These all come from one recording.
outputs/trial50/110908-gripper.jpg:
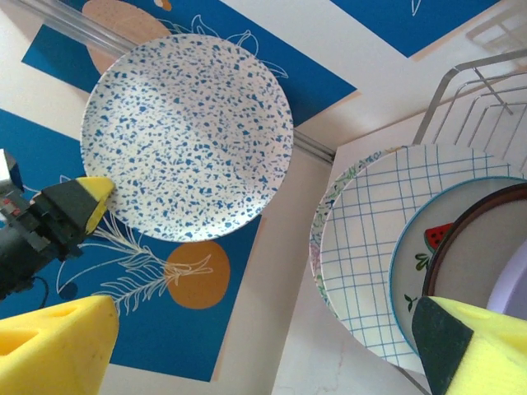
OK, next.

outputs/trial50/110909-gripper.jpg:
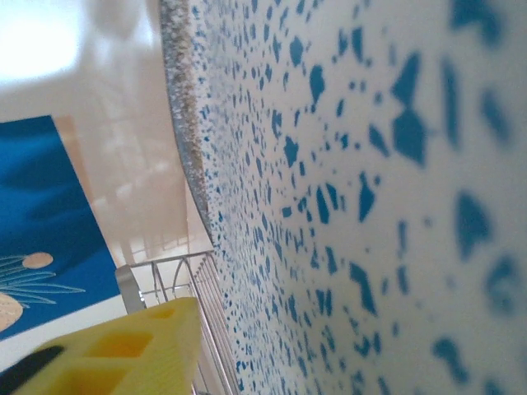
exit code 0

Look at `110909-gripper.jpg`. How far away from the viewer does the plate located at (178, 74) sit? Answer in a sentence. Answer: As far as I can tell, the plate located at (178, 74) is 22.6 cm from the camera.
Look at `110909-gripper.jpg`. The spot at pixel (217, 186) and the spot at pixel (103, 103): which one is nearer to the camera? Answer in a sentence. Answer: The spot at pixel (217, 186) and the spot at pixel (103, 103) differ in depth, and the closer of them is the spot at pixel (217, 186).
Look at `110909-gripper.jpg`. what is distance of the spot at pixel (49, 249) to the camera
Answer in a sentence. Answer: Seen from the camera, the spot at pixel (49, 249) lies at a depth of 44.4 cm.
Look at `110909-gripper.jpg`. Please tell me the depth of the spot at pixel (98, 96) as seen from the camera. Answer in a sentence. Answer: The spot at pixel (98, 96) sits 32.0 cm from the camera.
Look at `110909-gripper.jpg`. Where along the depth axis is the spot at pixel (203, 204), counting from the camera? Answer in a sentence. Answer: The depth of the spot at pixel (203, 204) is 25.8 cm.
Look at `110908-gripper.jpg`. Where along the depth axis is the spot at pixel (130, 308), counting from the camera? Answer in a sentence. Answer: The distance from the camera to the spot at pixel (130, 308) is 69.1 cm.
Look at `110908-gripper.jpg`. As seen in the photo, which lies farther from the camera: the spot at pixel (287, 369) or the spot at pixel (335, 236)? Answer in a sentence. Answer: Measured from the camera, the farther of the spot at pixel (287, 369) and the spot at pixel (335, 236) is the spot at pixel (287, 369).
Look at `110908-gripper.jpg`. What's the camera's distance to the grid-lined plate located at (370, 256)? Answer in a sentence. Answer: The z-distance from the camera to the grid-lined plate located at (370, 256) is 36.9 cm.
